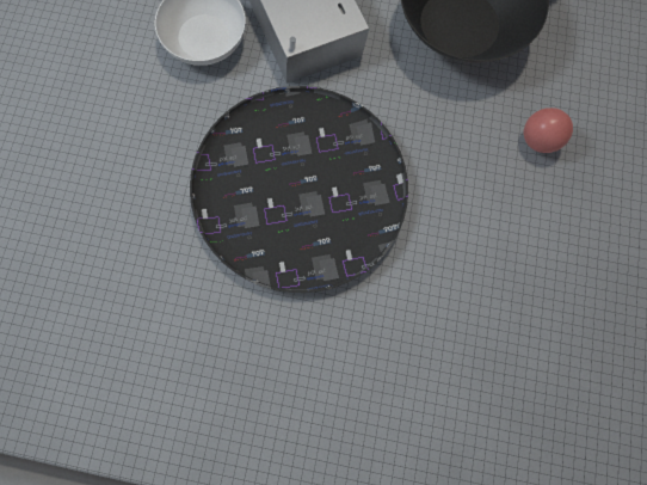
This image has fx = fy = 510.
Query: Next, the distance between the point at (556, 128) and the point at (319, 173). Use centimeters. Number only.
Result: 22
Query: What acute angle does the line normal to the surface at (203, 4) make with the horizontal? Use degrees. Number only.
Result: 50
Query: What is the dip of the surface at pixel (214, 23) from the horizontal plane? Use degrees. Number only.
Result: 1
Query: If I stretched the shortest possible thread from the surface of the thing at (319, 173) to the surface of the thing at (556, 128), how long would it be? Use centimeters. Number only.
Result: 12
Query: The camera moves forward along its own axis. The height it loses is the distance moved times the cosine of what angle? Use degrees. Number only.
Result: 14
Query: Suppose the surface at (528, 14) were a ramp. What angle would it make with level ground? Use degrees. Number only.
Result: 54
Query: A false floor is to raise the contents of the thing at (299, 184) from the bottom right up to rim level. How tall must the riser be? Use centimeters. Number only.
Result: 1
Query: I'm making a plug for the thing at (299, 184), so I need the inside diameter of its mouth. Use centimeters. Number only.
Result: 20
